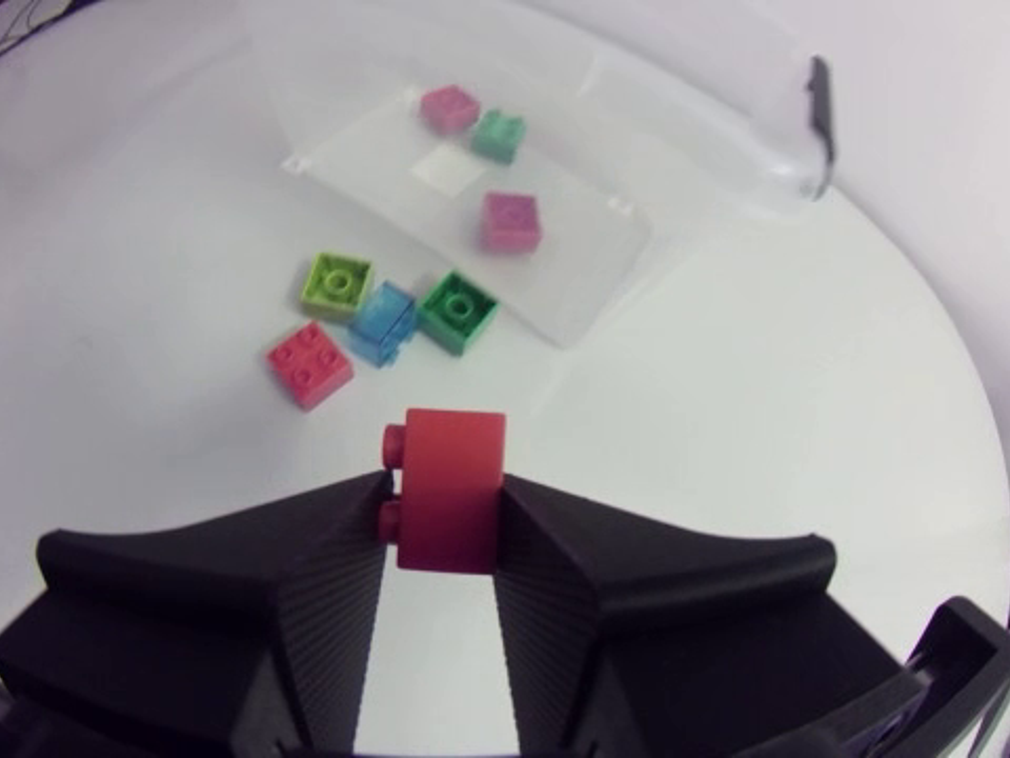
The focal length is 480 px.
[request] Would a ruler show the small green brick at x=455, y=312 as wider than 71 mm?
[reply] No
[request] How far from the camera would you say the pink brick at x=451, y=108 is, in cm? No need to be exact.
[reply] About 17 cm from the camera.
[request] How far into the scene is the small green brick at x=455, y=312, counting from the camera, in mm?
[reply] Estimated at 257 mm.
